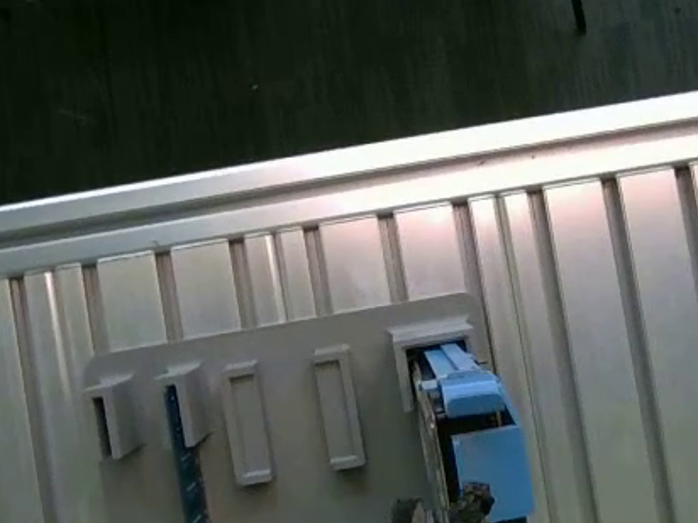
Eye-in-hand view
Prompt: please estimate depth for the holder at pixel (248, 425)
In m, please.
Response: 0.340m

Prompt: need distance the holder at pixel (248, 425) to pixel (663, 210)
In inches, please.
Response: 9.5in

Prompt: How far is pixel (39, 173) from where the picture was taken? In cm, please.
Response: 119.6cm

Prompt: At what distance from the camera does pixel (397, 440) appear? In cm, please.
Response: 34.2cm

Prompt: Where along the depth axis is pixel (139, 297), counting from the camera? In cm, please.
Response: 35.9cm

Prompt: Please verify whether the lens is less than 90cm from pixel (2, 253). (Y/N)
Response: Y

